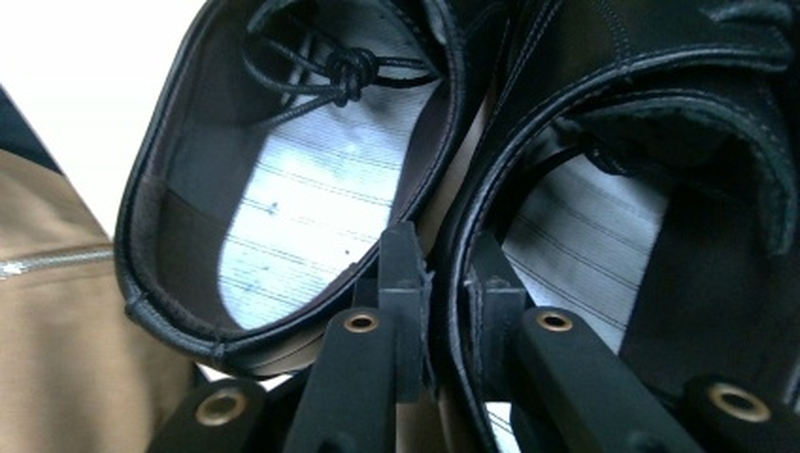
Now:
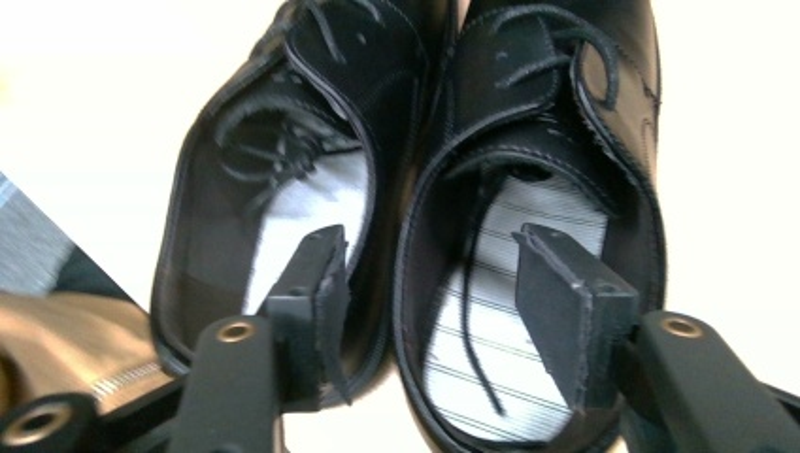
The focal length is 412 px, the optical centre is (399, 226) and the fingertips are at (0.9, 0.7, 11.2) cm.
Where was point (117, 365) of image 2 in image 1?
[32, 248]
